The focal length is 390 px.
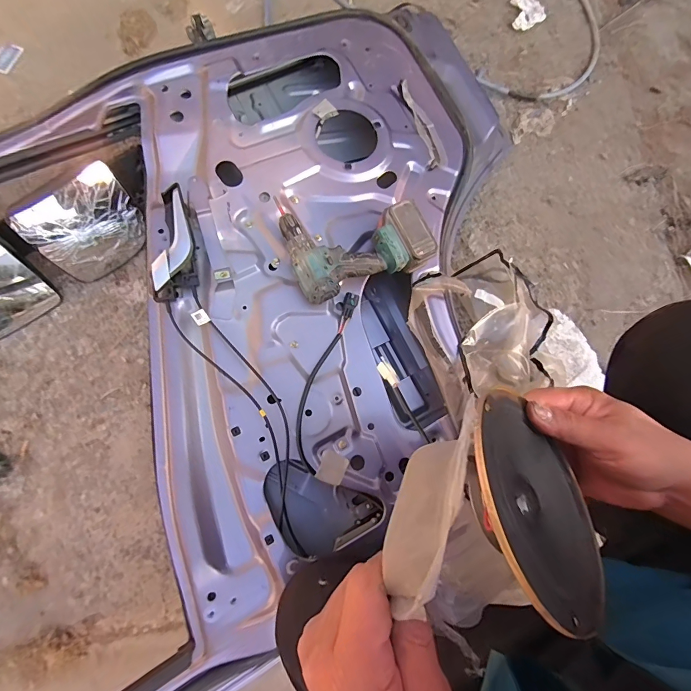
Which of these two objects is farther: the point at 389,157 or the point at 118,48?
the point at 118,48

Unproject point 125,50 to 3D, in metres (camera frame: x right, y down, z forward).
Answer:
(-0.572, -0.766, 1.005)

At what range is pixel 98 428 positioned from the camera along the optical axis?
78.7 centimetres

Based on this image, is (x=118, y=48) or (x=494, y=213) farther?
(x=118, y=48)

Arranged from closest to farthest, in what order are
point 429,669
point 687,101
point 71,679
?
point 429,669
point 71,679
point 687,101

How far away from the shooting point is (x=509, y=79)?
100.7 cm

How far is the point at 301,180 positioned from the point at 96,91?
16.69 inches

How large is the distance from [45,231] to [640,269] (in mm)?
1244

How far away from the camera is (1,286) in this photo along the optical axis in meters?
1.177

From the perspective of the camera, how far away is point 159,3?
3.535 feet

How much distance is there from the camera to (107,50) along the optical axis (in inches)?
39.79

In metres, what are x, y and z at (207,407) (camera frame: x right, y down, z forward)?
(-0.229, 0.102, 0.640)

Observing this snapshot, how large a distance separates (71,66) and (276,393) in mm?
1069

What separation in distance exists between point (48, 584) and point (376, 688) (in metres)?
0.818

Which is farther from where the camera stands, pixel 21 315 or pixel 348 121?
pixel 21 315

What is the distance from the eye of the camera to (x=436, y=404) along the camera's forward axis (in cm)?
77.2

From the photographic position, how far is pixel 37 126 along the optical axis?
72.6 cm

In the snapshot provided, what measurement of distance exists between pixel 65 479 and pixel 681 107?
162.9 cm

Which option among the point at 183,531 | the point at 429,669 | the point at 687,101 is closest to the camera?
the point at 429,669

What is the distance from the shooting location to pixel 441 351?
70.0 cm

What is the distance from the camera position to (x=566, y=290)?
86.1cm

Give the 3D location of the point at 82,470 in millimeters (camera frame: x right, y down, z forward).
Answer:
(-524, 248, 770)

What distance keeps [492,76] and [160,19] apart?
35.53 inches
